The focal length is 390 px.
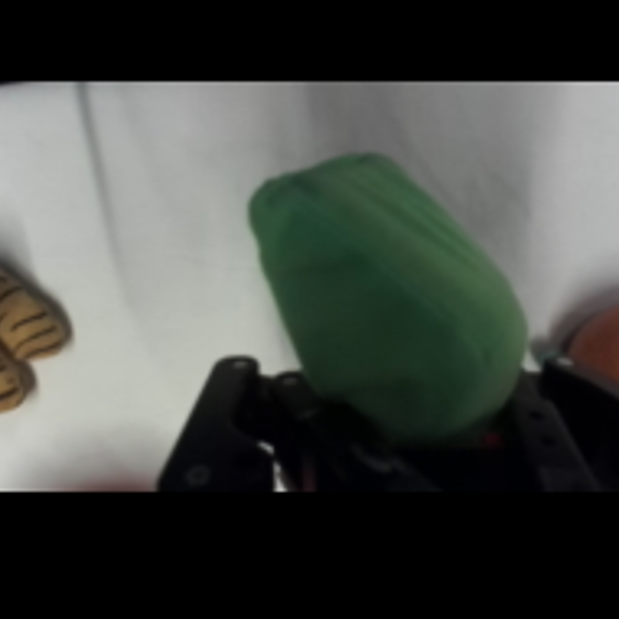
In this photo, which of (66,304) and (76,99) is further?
(66,304)

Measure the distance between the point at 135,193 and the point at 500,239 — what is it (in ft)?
0.661

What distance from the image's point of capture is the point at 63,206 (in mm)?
221

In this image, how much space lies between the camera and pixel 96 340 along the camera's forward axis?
23.9 centimetres

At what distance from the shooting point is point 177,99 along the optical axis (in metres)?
0.203

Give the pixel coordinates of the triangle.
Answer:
[389, 301]

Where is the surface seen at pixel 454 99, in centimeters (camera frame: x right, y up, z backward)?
(7.5, 10.9, -19.5)

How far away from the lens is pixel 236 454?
85 millimetres

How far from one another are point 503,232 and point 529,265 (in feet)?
0.080

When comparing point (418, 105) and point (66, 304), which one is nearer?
point (418, 105)

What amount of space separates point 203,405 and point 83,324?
0.560 ft

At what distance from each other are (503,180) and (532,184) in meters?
0.016

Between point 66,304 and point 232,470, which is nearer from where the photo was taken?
point 232,470

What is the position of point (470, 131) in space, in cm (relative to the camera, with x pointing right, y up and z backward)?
(8.5, 9.4, -19.9)

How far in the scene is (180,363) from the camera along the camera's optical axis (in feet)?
0.788

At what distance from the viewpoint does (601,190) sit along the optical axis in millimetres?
202

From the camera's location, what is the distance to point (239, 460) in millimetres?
83

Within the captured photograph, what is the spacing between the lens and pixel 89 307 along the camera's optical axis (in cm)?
23.5
